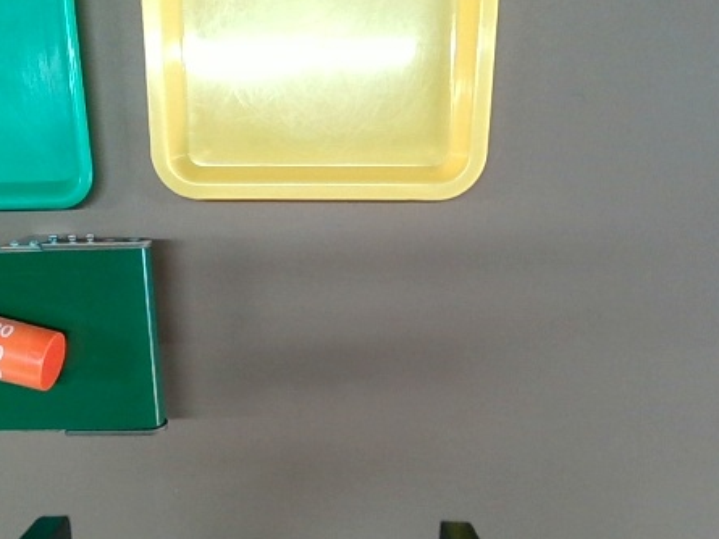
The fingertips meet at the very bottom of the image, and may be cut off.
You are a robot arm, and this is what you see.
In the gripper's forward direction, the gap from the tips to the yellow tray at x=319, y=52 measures 35.9 cm.
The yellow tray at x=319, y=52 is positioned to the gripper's right.
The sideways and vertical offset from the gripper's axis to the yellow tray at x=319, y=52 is 2.7 cm right and 22.4 cm up.
